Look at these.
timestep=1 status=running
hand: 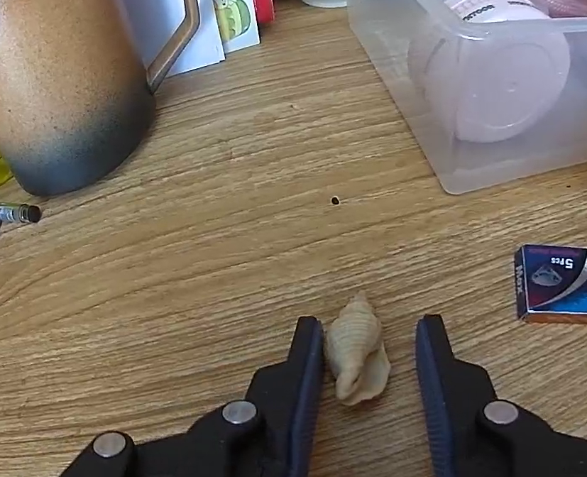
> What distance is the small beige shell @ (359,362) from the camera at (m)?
0.112 metres
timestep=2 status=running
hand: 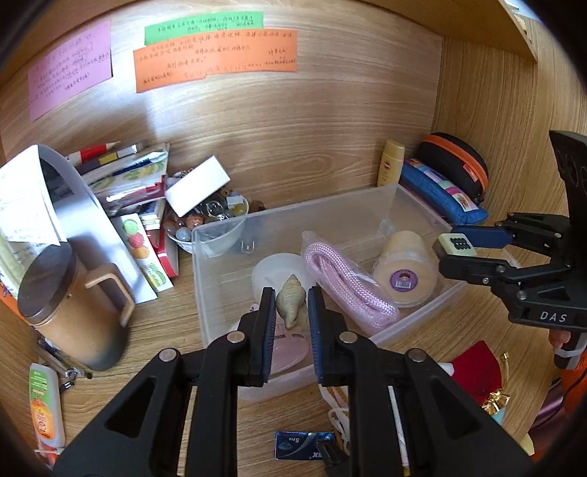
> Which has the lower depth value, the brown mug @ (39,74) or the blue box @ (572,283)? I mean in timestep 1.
The blue box
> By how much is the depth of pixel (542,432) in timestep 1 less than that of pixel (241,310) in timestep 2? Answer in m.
0.158 metres
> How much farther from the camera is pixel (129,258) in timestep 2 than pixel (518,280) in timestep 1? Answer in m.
0.051 metres
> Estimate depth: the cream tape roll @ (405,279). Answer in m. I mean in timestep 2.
0.197 metres
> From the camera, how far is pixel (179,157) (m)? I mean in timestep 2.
0.256 metres
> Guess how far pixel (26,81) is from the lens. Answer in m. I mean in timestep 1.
0.139 metres
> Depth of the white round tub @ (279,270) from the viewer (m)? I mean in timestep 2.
0.221 metres
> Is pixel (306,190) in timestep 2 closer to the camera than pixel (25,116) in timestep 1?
No
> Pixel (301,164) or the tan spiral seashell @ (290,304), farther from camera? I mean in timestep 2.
Pixel (301,164)
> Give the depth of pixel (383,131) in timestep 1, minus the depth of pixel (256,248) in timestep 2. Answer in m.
-0.074 metres
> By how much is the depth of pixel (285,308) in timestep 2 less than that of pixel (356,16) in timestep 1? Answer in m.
0.106 metres
